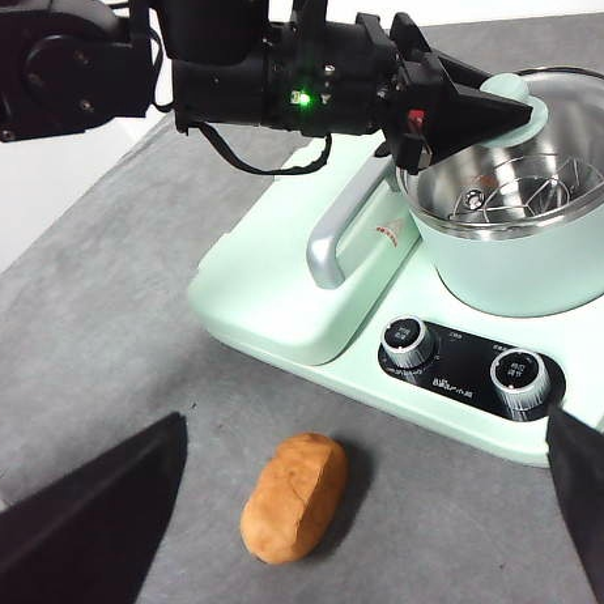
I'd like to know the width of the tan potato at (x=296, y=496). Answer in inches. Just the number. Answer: 2.2
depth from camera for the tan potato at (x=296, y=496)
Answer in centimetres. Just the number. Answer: 39.0
